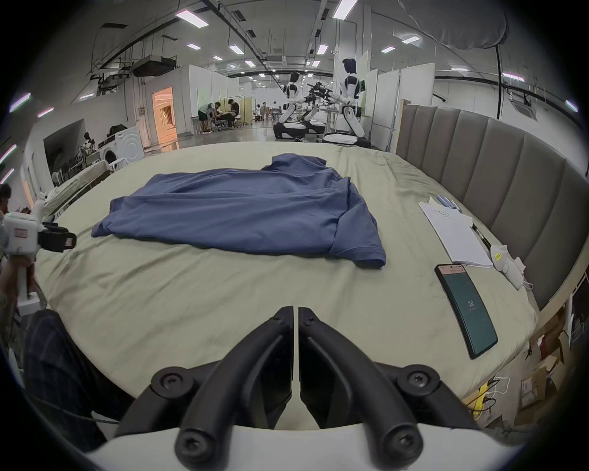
Which is closest to the camera between pixel (326,86) and pixel (170,344)? pixel (170,344)
Which is closer to the camera if you compare pixel (175,279) and pixel (365,127)? pixel (175,279)
Any idea how far pixel (435,236) is from pixel (365,127)? A rough figure will do. about 459 cm
Report the depth value at pixel (435,236). A rough figure will do. about 29 cm
Tell me the distance from the camera to pixel (433,308). A rough figure will do. about 17 cm
Need depth of pixel (205,269) from the camera. A rough figure will do. about 22 cm
Pixel (170,344) to pixel (205,269), how far? A rough figure will do. about 11 cm
How far is it from pixel (433,308) over to pixel (175,279)? A rough figure will do. about 36 cm
